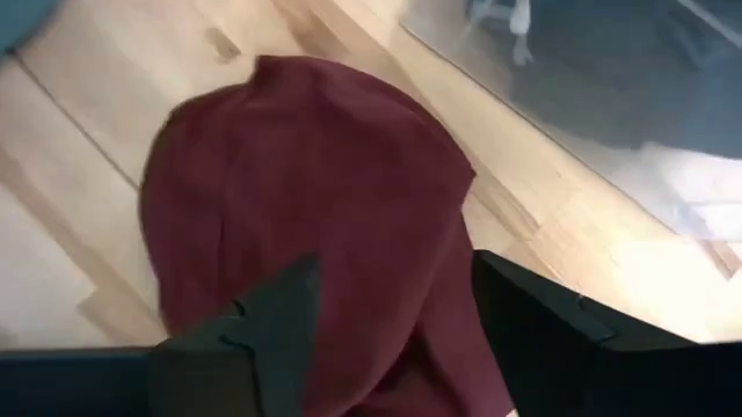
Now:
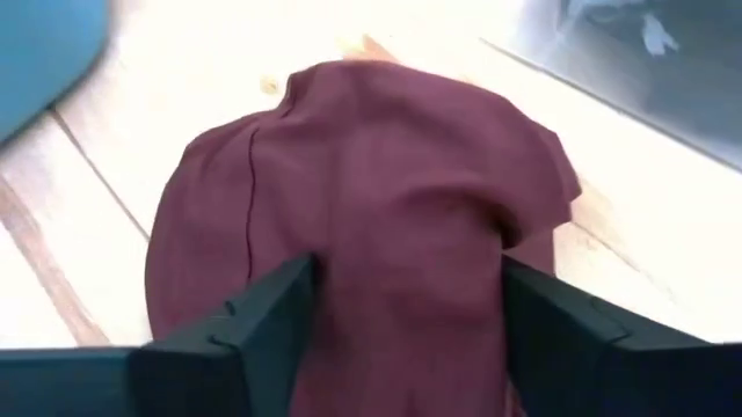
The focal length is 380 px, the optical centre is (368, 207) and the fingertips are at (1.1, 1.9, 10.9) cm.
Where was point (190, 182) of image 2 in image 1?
[178, 145]
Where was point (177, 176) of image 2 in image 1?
[166, 138]
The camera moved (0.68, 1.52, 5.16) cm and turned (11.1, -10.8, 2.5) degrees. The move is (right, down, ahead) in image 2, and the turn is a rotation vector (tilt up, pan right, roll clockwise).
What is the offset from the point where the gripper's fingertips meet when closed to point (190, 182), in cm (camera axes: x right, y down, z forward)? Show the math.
Match in image 1: (178, 145)
Lens distortion: small
Without the rotation = (178, 145) rotated by (-11.1, 10.8, -2.5) degrees = (262, 227)
Parallax in x = 262 − 190 = 72 px
Pixels from centre = 262 − 368 = -106 px
Depth = (focal length × move right − pixels from centre × move ahead) ÷ parallax = (380 × 0.68 − (-106) × 5.16) ÷ 72 = (258.4 − (-546.96)) ÷ 72 = 805.36 ÷ 72 = 11.2 cm
Right of the camera = (x − centre x) × depth ÷ focal length = (190 − 368) × 11.2 ÷ 380 = -5.2 cm
Down from the camera = (y − centre y) × depth ÷ focal length = (182 − 207) × 11.2 ÷ 380 = -0.7 cm
From the fingertips = (right, down, depth) − fingertips = (-5.2, -0.7, 11.2) − (1.1, 1.9, 10.9) = (-6.3, -2.6, 0.3) cm
Would the fingertips close on that exact spot? no
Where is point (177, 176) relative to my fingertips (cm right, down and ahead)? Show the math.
Match in image 1: (166, 138)
Lens distortion: small
Without the rotation = (166, 138) rotated by (-11.1, 10.8, -2.5) degrees = (252, 221)
Parallax in x = 252 − 177 = 75 px
Pixels from centre = 252 − 368 = -116 px
Depth = (focal length × move right − pixels from centre × move ahead) ÷ parallax = (380 × 0.68 − (-116) × 5.16) ÷ 75 = (258.4 − (-598.56)) ÷ 75 = 856.96 ÷ 75 = 11.4 cm
Right of the camera = (x − centre x) × depth ÷ focal length = (177 − 368) × 11.4 ÷ 380 = -5.7 cm
Down from the camera = (y − centre y) × depth ÷ focal length = (176 − 207) × 11.4 ÷ 380 = -0.9 cm
From the fingertips = (right, down, depth) − fingertips = (-5.7, -0.9, 11.4) − (1.1, 1.9, 10.9) = (-6.8, -2.8, 0.5) cm
Would the fingertips close on that exact spot? no
